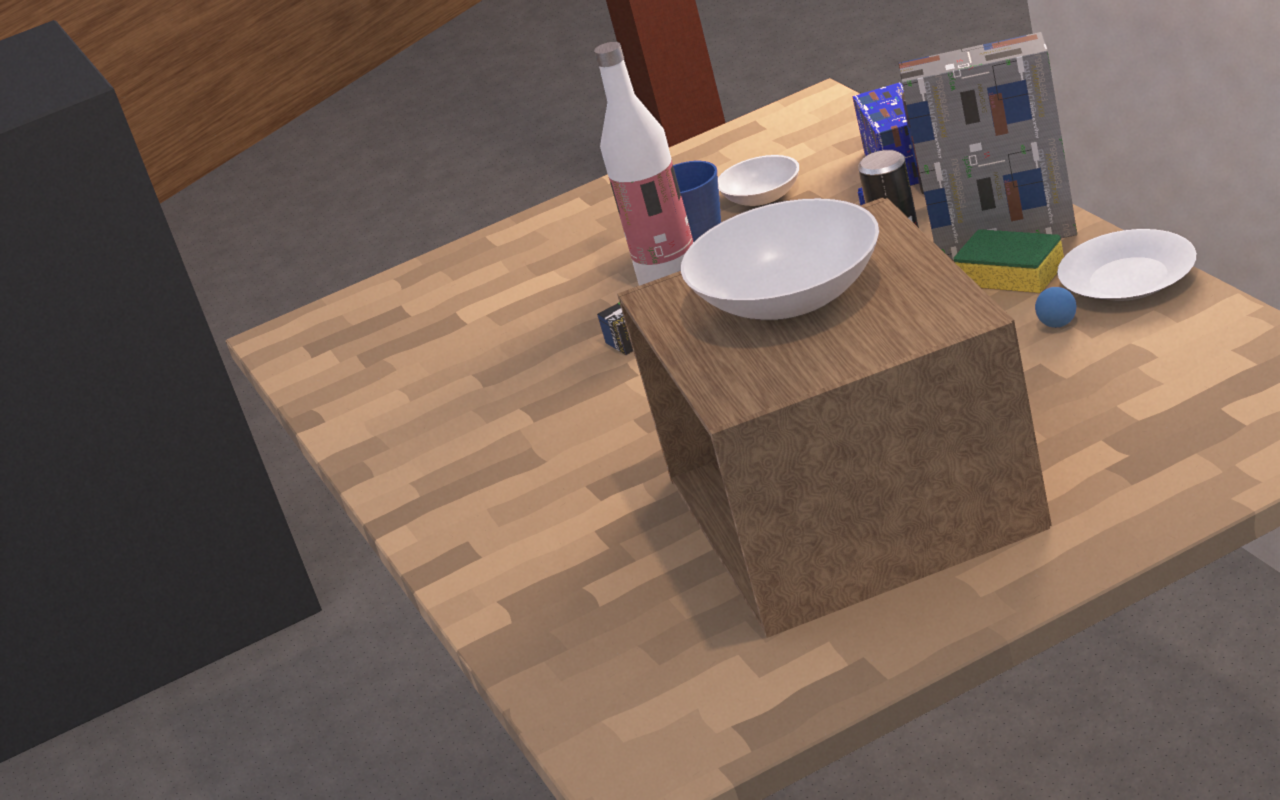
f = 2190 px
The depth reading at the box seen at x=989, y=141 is 2.4 m.
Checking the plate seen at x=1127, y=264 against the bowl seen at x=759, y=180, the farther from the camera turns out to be the bowl.
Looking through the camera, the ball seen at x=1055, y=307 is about 2.3 m away.
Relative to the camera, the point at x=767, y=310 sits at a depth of 2.0 m.
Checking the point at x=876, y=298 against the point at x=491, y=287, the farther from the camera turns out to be the point at x=491, y=287.
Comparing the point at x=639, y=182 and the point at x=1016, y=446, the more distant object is the point at x=639, y=182.
